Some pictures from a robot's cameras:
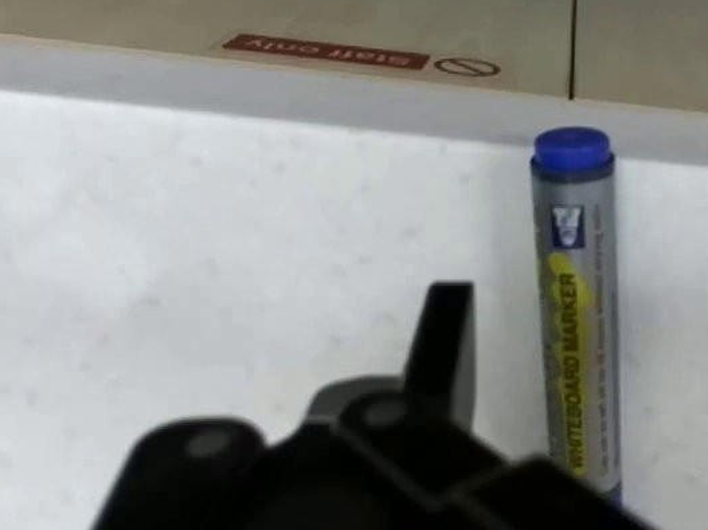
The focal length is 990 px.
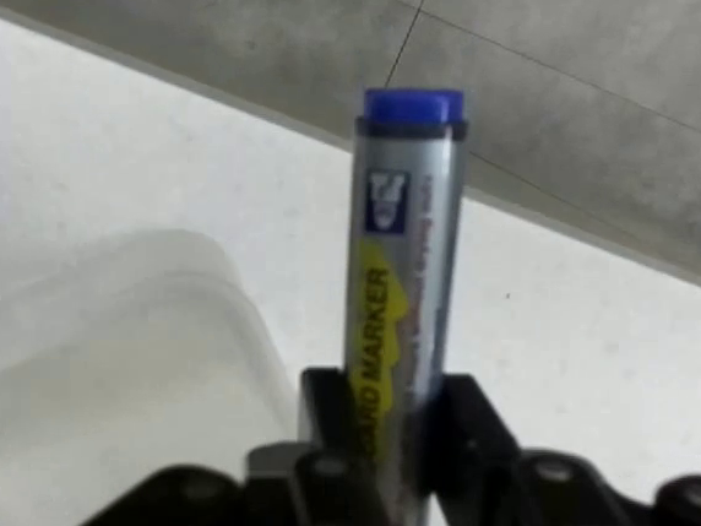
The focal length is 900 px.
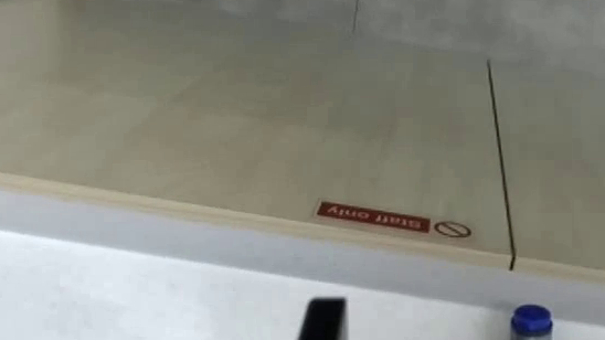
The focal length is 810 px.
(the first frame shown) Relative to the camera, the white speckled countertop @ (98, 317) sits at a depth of 263 mm.
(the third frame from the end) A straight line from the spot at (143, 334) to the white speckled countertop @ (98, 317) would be 11 mm long.
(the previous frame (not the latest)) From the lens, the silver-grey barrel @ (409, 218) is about 152 mm away.
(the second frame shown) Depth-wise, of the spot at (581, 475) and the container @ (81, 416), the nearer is the spot at (581, 475).
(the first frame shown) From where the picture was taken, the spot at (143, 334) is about 263 mm away.
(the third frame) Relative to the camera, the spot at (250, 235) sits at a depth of 416 mm.
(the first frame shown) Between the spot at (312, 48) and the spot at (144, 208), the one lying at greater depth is the spot at (312, 48).
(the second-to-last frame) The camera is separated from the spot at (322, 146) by 267 mm.
